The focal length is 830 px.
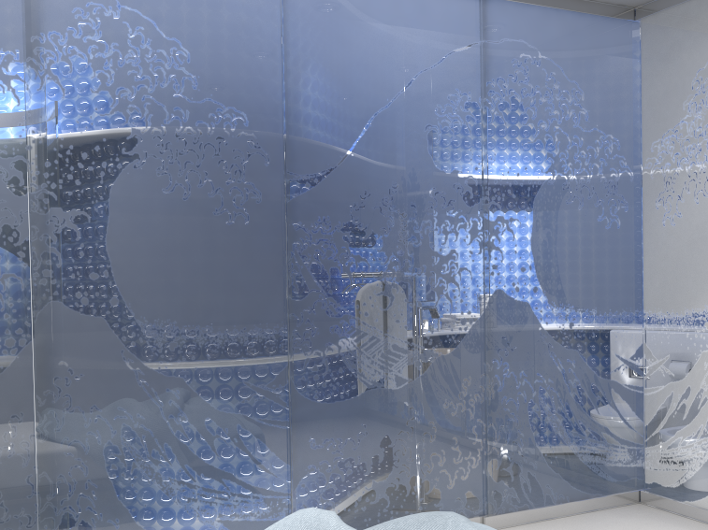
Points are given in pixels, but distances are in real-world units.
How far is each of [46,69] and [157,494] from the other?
1.78m

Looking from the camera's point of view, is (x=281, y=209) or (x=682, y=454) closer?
(x=281, y=209)

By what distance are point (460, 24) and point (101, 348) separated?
2313 millimetres

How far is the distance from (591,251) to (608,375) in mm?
683

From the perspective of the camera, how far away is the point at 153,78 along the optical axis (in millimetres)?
3493

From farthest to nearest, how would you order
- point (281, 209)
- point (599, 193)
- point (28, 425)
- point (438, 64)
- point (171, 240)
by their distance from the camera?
point (599, 193) → point (438, 64) → point (281, 209) → point (171, 240) → point (28, 425)

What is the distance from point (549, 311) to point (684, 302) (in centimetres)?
70

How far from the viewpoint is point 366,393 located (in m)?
3.87

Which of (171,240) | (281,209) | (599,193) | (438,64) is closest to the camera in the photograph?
(171,240)

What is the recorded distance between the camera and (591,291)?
14.6ft

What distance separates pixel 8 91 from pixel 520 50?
8.05 ft

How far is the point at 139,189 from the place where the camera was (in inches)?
136

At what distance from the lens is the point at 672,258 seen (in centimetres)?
439

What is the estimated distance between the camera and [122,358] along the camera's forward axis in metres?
3.40

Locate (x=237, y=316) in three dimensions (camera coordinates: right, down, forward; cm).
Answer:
(-51, 23, 363)

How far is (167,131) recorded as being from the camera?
351 centimetres

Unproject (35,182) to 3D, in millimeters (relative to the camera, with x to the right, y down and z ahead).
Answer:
(-1250, -321, 3273)

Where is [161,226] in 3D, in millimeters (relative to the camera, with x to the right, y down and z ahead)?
(-807, -160, 3488)

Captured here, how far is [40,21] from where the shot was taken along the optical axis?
3301 millimetres

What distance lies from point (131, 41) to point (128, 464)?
1741 mm

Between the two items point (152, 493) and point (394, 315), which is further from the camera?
point (394, 315)

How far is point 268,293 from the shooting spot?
3.69 meters

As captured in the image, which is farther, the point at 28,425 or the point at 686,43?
the point at 686,43
